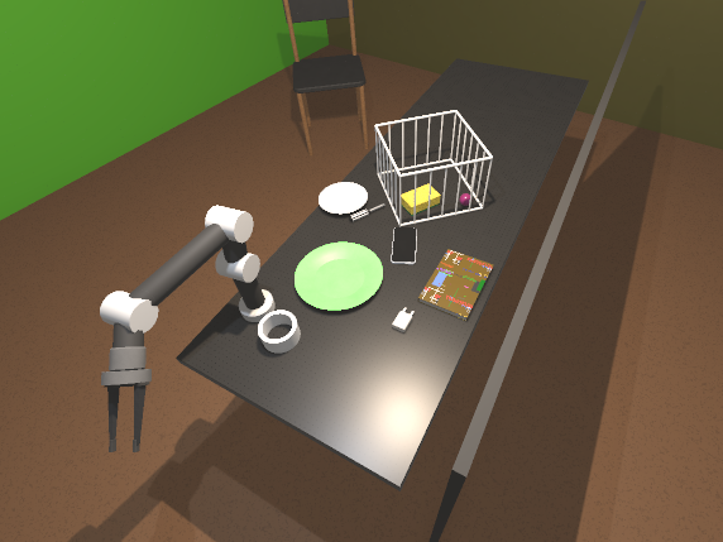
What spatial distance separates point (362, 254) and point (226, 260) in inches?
15.84

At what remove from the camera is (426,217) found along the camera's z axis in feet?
4.298

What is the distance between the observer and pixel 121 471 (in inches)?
60.85

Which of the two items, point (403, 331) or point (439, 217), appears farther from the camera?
point (439, 217)

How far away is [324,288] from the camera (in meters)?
1.149

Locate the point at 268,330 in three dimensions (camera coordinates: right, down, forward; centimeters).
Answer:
(-24.0, 15.4, 106.9)

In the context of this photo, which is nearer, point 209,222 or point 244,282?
point 209,222

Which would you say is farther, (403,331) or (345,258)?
(345,258)

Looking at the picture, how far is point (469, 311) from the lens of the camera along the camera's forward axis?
1.045 m

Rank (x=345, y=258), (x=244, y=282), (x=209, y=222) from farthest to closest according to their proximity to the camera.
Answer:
(x=345, y=258) > (x=244, y=282) > (x=209, y=222)

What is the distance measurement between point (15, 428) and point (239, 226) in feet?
5.128

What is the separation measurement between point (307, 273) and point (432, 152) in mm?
720

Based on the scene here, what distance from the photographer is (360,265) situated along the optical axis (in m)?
1.192

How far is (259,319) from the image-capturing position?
3.559ft

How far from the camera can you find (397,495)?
55.54 inches

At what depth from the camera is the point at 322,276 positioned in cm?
117.9

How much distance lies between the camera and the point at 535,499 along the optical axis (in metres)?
1.365

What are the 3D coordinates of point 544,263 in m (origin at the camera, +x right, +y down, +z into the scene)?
(0.336, -0.014, 0.744)

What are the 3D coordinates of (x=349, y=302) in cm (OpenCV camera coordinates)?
(-3.2, 8.5, 109.8)

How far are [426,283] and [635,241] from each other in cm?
156.1

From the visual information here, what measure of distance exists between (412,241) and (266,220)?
1383mm

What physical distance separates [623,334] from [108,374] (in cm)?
187.6

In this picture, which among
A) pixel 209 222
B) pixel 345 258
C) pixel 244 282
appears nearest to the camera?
pixel 209 222
